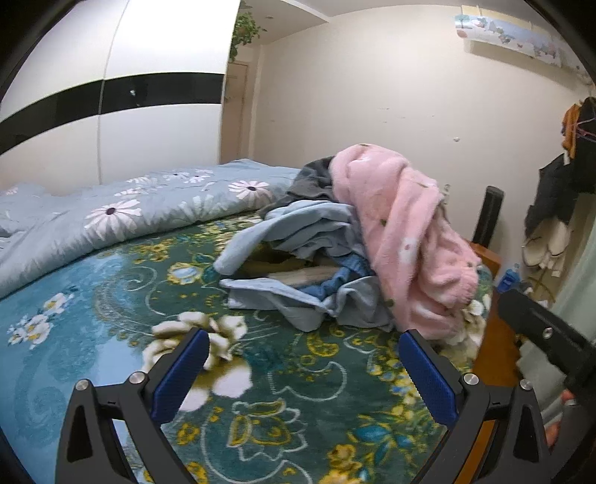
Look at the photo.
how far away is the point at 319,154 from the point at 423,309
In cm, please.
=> 247.8cm
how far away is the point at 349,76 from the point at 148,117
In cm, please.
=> 192.8cm
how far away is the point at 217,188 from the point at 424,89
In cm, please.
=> 187.0cm
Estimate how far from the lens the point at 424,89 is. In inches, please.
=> 50.7in
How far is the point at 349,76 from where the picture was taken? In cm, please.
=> 173.0cm
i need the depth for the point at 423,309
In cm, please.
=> 26.1cm
